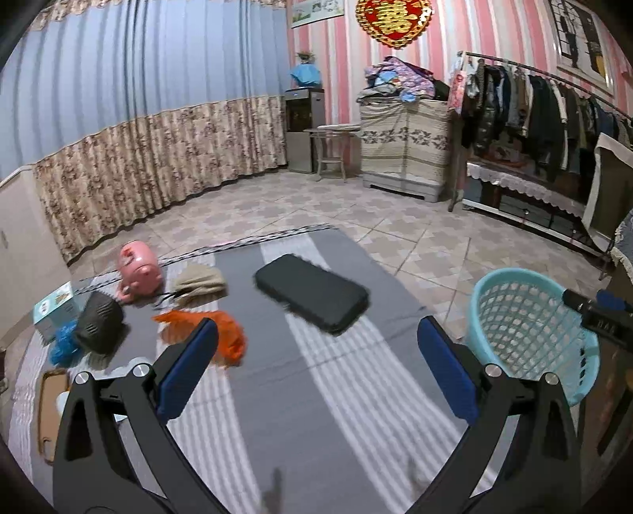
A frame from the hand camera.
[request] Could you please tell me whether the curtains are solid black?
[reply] No, they are light blue with a floral-patterned lower section.
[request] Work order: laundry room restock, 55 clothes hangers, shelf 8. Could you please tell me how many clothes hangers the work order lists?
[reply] The work order lists 55 clothes hangers.
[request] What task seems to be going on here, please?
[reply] Tidying up scattered items
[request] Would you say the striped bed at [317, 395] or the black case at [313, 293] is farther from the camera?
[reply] black case
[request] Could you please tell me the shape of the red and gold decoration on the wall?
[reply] It is shaped like a heart.
